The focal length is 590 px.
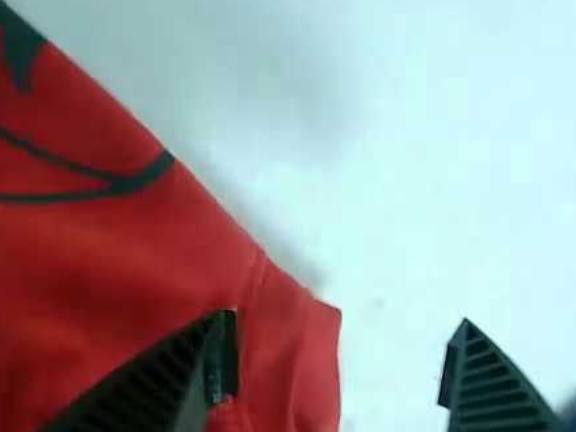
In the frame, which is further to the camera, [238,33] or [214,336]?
[238,33]

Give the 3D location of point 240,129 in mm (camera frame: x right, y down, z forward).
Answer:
(-13, -24, 167)

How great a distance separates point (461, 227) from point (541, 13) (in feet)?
0.209

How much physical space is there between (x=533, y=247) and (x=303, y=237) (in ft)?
0.233

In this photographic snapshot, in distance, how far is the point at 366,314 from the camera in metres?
0.180

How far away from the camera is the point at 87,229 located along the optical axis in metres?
0.161

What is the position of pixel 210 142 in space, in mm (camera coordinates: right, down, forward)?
(-22, -21, 166)

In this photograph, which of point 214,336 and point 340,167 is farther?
point 340,167

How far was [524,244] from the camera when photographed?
0.183m

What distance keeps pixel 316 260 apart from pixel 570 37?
96 mm

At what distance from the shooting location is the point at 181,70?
0.532ft

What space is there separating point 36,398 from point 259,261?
0.240 ft

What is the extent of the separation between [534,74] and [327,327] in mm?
94

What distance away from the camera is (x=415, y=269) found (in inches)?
7.08

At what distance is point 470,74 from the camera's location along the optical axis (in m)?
0.172

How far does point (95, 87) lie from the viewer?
0.514 ft

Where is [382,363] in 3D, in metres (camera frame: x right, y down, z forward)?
(0.029, 0.046, 0.183)

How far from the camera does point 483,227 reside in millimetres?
181

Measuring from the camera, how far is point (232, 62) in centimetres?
16.4

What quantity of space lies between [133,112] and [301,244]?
60 mm

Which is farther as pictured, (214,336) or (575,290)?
(575,290)
